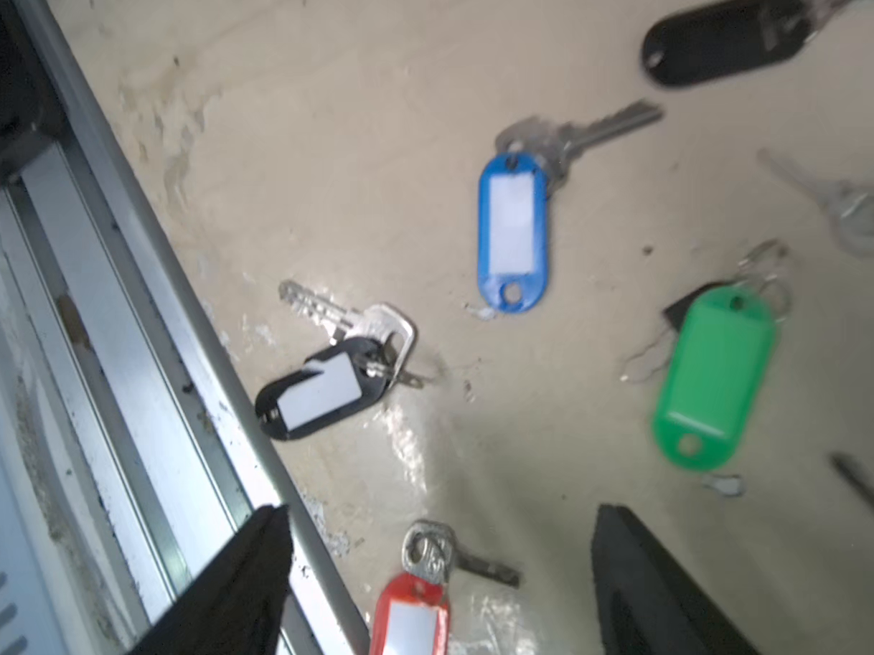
Query: What would it take, sideways and vertically, for the arm to point at the red key at pixel (407, 637)? (Unit: cm) Leave out the unit. Count left and up as positive.
Result: 1.1, -6.8
Query: What is the projected distance from the fingertips to the red key at pixel (407, 637) along the approach direction? (Unit: cm) Leave out the unit.
Result: 1.9
